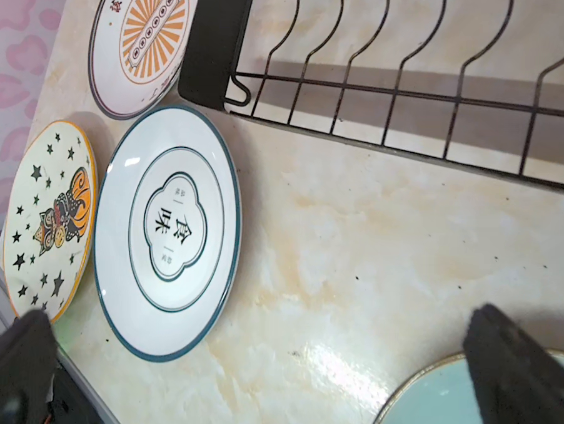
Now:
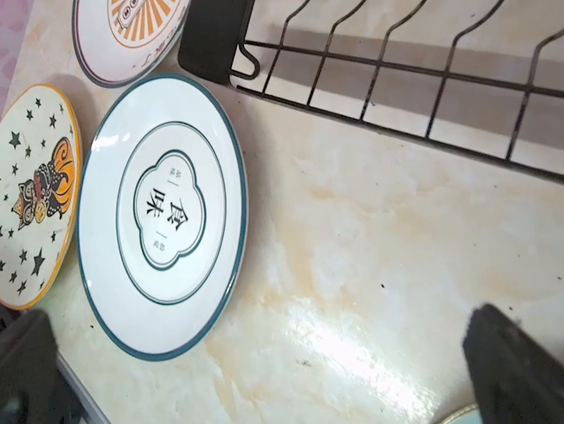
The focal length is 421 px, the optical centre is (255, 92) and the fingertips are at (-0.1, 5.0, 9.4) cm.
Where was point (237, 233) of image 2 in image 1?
[233, 241]
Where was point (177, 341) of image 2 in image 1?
[182, 342]
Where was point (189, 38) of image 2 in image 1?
[188, 71]
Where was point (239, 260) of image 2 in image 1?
[235, 265]
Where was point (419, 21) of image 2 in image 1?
[375, 49]
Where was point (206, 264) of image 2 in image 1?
[207, 272]
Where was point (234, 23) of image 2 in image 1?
[227, 57]
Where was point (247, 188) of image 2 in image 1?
[240, 201]
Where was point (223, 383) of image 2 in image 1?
[225, 380]
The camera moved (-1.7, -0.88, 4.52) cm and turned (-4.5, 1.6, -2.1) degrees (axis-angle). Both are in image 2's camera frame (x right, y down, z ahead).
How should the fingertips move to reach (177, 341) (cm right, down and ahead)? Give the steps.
In image 1: (182, 342)
Lens distortion: small
Corrected for the turn = (182, 342) rotated by (4.5, -1.6, 2.1) degrees = (165, 297)
Shift in y = 297 − 341 = -44 px
Pixels from centre = 297 − 92 = 205 px
Depth = (focal length × move down − pixels from centre × move ahead) ÷ shift = (421 × (-0.88) − 205 × 4.52) ÷ (-44) = (-370.48 − 926.6) ÷ (-44) = -1297.08 ÷ (-44) = 29.5 cm
Right of the camera ≈ -5.5 cm
Down from the camera ≈ 16.3 cm
Offset = (right, down, depth) − fingertips = (-5.5, 16.3, 29.5) − (-0.1, 5.0, 9.4) = (-5.4, 11.3, 20.1) cm
Between the fingers? no
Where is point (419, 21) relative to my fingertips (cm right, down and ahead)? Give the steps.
In image 1: (375, 49)
Lens distortion: small
Corrected for the turn = (375, 49) rotated by (4.5, -1.6, 2.1) degrees = (366, 20)
Shift in x = 366 − 419 = -53 px
Pixels from centre = 366 − 255 = 111 px
Depth = (focal length × move right − pixels from centre × move ahead) ÷ shift = (421 × (-1.7) − 111 × 4.52) ÷ (-53) = (-715.7 − 501.72) ÷ (-53) = -1217.42 ÷ (-53) = 23.0 cm
Right of the camera ≈ 9.0 cm
Down from the camera ≈ -3.6 cm
Offset = (right, down, depth) − fingertips = (9.0, -3.6, 23.0) − (-0.1, 5.0, 9.4) = (9.1, -8.6, 13.6) cm
Between the fingers? no
